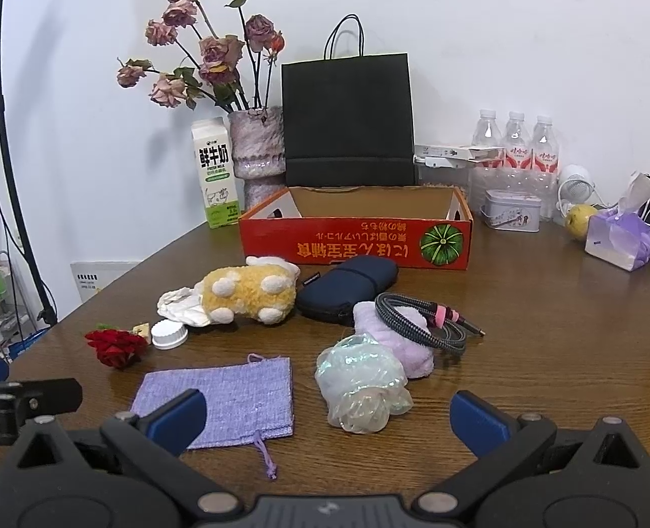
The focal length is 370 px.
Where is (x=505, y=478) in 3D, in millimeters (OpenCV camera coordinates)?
(35, 41, 58)

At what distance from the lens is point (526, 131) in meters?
0.66

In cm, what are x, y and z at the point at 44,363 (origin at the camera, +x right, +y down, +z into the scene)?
(-34.2, 10.9, 34.8)

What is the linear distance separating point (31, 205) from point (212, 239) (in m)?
1.09

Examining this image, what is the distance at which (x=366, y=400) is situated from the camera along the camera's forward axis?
0.23 meters

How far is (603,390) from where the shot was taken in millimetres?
246

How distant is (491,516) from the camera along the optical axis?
4.5 cm

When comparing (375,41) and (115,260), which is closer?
(375,41)

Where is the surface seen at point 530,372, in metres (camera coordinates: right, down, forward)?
(0.182, 0.091, 0.284)

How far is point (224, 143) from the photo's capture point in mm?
726

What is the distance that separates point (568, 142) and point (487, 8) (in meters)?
0.33

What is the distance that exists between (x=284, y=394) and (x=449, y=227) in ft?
1.02

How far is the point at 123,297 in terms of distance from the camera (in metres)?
0.50

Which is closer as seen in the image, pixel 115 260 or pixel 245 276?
pixel 245 276

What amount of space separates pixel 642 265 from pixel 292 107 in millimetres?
703

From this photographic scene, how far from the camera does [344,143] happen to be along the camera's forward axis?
693 mm

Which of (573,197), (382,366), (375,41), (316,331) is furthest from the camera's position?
(375,41)

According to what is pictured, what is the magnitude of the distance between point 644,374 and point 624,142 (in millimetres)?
632

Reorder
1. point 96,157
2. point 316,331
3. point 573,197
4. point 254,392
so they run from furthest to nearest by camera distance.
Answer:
point 96,157 > point 573,197 > point 316,331 > point 254,392

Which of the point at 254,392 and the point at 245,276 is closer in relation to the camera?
the point at 254,392

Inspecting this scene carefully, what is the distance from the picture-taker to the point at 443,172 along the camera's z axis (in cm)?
67.3

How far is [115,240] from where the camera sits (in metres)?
1.10

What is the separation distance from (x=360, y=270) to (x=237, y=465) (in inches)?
10.46
